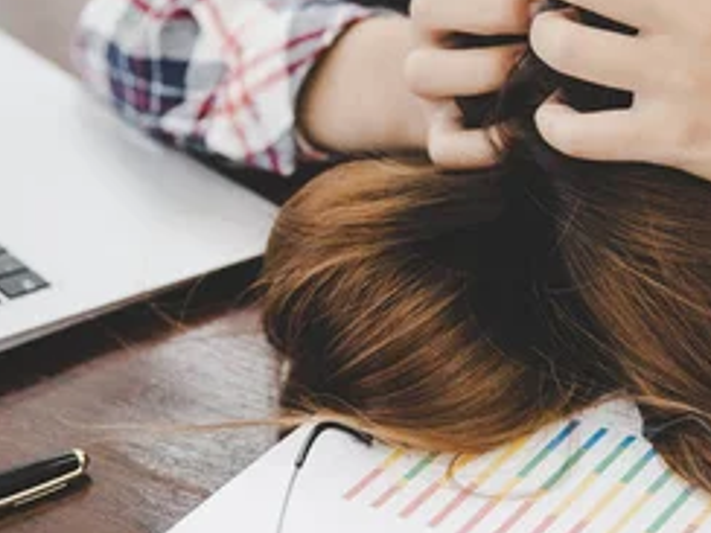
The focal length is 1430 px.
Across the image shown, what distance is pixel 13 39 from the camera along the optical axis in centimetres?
110

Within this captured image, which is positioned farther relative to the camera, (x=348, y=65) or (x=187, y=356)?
(x=348, y=65)

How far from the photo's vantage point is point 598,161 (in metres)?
0.61

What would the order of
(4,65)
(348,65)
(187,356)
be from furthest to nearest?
(4,65) → (348,65) → (187,356)

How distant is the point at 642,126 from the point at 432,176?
0.13 m

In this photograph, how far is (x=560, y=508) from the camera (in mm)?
561

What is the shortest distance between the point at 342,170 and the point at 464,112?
0.28 feet

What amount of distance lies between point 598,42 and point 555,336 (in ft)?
0.44

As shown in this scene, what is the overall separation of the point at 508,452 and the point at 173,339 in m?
0.20

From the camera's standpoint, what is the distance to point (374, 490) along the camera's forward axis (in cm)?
58

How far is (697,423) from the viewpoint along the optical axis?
597 mm

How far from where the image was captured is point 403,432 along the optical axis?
2.01 ft

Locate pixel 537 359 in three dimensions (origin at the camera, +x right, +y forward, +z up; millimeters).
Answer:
(82, 639, -42)

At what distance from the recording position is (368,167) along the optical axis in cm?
74

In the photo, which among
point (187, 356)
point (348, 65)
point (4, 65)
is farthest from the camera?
point (4, 65)

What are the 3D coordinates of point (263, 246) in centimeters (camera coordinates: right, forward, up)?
(-5, 78, 1)

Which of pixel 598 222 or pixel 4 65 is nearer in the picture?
pixel 598 222

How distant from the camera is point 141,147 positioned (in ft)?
3.01

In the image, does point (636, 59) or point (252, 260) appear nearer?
point (636, 59)

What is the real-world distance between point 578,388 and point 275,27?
1.21ft

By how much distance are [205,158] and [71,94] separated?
0.46 feet

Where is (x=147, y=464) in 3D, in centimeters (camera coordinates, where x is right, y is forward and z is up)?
(-9, 62, -8)

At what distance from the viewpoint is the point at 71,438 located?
650 millimetres
